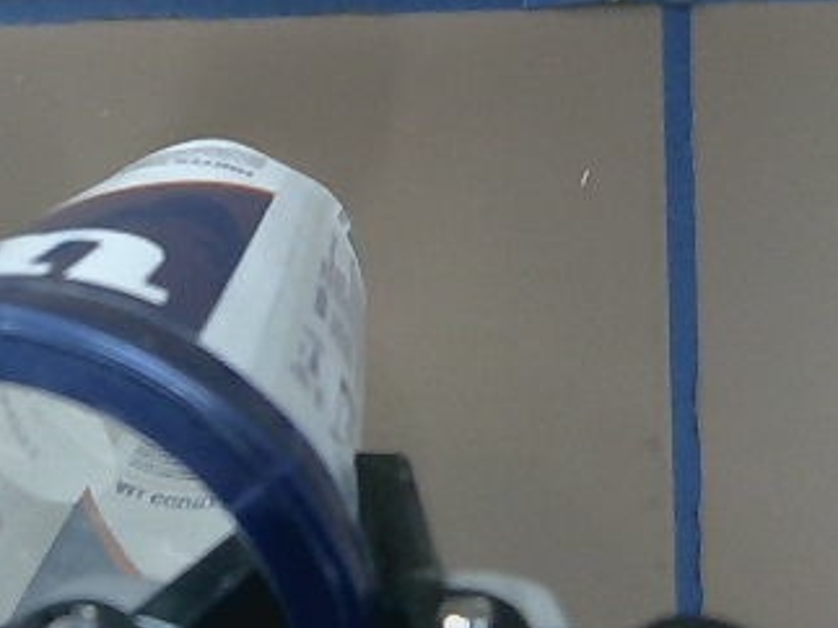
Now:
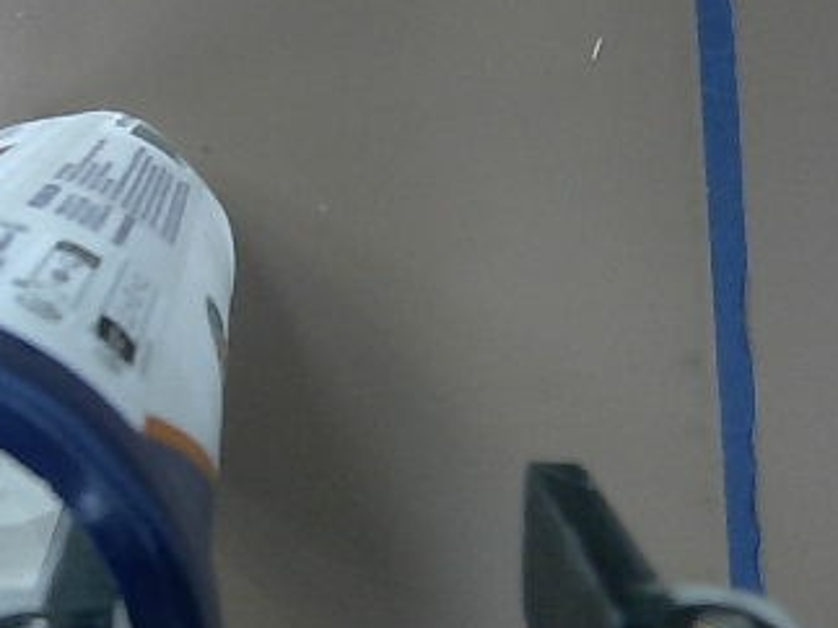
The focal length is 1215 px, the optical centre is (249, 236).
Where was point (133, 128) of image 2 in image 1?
hidden
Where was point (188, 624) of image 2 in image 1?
moved
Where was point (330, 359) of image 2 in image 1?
hidden
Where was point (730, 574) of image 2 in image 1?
out of view
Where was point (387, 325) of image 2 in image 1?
[401, 403]
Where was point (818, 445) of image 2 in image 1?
[750, 521]
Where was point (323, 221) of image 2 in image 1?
hidden
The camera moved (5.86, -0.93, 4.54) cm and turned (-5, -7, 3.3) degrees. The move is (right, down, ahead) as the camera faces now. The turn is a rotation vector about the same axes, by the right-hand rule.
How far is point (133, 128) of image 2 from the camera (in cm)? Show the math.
In image 1: hidden, so can't triangulate
Depth ≈ 30.6 cm
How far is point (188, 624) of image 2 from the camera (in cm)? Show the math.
In image 1: it moved, so can't triangulate
Depth ≈ 12.9 cm
